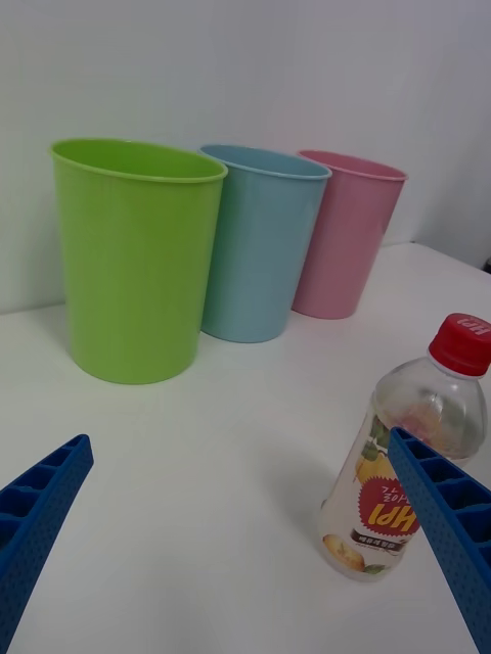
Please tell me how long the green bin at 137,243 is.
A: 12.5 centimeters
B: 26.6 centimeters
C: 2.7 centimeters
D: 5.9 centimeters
B
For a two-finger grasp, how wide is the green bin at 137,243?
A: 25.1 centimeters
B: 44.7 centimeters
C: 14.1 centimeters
C
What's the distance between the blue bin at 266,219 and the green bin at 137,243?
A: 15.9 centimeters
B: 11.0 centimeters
A
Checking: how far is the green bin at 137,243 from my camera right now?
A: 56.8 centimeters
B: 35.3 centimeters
B
